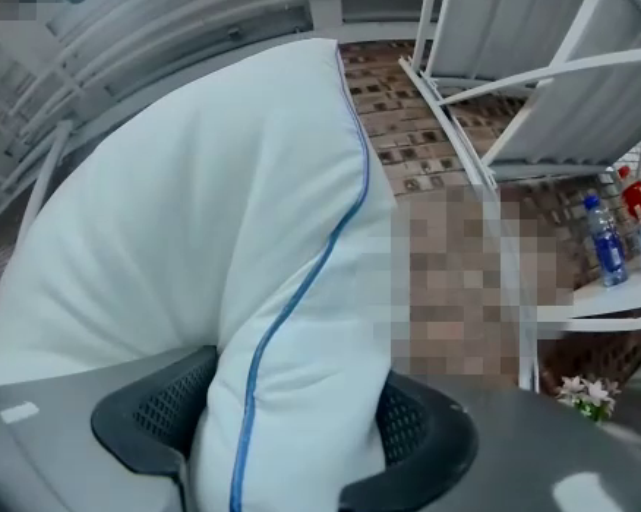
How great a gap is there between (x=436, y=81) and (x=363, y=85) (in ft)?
0.961

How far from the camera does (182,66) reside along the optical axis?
1.120m

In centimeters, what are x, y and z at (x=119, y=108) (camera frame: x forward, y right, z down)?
(93.0, -133.5, -102.2)

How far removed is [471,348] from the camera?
521 mm

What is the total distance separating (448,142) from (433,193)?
0.761 ft

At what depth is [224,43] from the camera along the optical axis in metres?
1.112

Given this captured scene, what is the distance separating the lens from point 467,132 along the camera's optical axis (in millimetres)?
679

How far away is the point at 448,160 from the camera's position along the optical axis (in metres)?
0.673

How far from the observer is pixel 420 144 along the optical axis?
0.695 metres

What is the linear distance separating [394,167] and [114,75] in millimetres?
2061

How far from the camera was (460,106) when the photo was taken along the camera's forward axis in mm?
714

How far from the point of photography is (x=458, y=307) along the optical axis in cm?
55.0

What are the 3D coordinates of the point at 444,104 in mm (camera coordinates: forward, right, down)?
(596, 417, -471)

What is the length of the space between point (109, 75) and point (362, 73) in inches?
59.84

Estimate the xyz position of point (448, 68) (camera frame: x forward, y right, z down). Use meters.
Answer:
(0.630, 0.513, -0.678)

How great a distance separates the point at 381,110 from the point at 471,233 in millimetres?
538

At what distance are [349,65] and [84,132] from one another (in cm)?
192.6

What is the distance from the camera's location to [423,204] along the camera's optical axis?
2.094 feet
